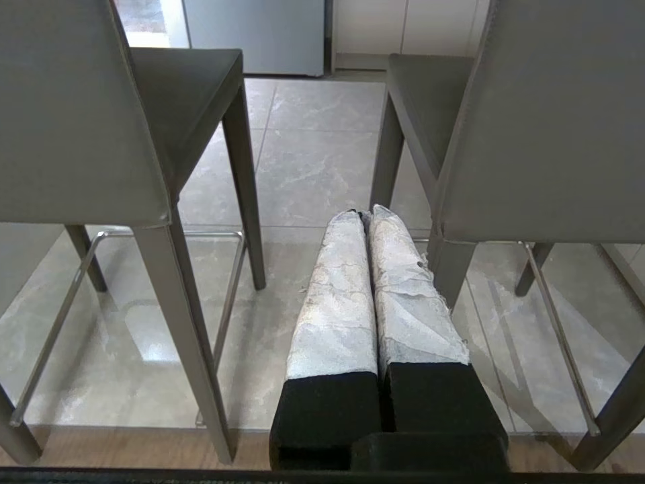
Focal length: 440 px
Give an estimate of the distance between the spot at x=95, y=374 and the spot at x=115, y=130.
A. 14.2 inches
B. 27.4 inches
B
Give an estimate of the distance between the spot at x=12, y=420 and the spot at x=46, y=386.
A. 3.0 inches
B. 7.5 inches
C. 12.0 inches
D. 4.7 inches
B
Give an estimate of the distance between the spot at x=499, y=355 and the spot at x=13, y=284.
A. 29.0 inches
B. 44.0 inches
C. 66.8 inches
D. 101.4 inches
B
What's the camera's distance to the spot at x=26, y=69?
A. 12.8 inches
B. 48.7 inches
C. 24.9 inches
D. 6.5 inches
A
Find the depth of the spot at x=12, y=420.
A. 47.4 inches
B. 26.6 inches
B
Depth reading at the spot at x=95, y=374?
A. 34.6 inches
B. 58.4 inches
A
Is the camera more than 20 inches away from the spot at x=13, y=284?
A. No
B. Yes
B
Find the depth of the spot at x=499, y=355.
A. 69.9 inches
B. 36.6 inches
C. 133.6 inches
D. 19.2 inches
B
